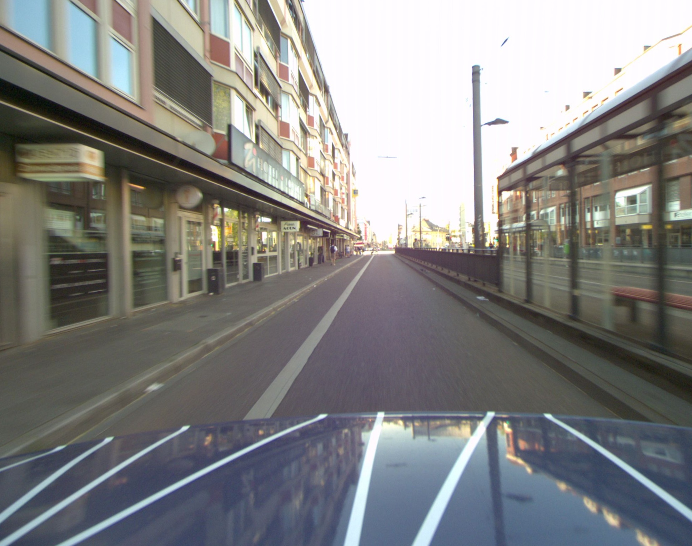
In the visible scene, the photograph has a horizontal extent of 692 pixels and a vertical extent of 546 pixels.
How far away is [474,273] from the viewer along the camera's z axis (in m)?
8.59

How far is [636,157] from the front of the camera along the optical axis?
4.60 metres

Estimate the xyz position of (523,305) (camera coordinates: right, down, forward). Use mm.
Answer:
(3326, 607, 5765)

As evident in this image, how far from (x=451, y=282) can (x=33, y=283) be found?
10.0 m

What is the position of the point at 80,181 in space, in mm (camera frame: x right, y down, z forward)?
(-3655, -1298, 4922)

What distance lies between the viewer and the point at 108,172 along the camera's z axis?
651 cm

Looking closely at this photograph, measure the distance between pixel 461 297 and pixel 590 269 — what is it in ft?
40.5

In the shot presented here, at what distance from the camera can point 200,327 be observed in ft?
22.3

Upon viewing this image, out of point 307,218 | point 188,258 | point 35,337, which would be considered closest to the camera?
point 35,337

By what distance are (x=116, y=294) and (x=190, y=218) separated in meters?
3.12

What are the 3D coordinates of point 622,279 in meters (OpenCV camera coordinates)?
(10.60, 0.28, 11.34)

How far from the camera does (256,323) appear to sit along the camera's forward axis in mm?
7221

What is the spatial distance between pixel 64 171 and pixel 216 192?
4.05 meters

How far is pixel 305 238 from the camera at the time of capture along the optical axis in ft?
73.6

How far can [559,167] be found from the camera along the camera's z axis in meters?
4.15

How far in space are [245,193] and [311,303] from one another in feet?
13.2

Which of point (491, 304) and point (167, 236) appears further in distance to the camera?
point (167, 236)

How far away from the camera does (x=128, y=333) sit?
6487mm

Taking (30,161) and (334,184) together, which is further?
(334,184)

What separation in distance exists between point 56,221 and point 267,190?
6.52m

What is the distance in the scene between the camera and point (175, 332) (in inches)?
254

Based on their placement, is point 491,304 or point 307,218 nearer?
point 491,304

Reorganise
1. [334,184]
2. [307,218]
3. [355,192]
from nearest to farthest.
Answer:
1. [307,218]
2. [334,184]
3. [355,192]
